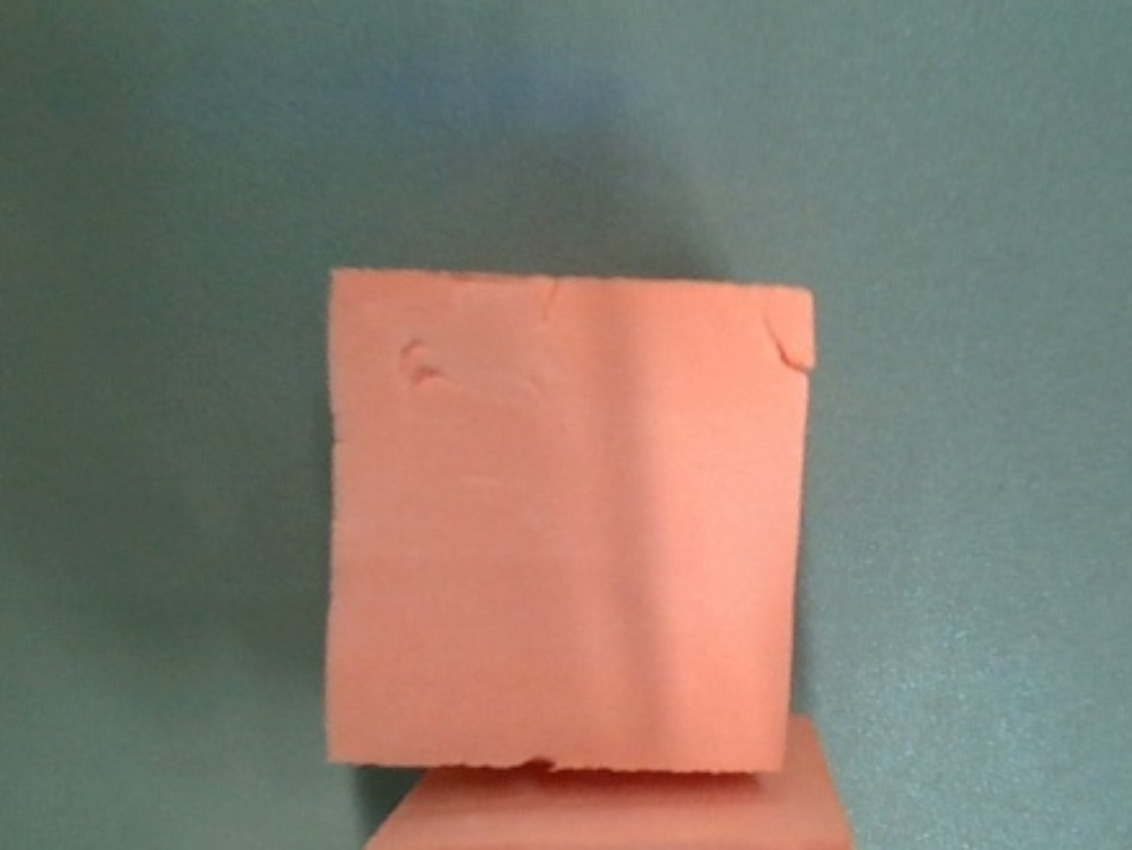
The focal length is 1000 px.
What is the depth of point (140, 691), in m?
0.185
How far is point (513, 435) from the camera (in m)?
0.122
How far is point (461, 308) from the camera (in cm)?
12.0
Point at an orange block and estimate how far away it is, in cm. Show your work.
Pixel: (569, 502)
Edges: (557, 765), (573, 280)
Span in pixels = sqrt((573 - 557)^2 + (765 - 280)^2) = 485 px
Physical span ≈ 6.0 cm
Depth = focal length * physical span / span in pixels = 1000 * 6.0 / 485 = 12.4 cm
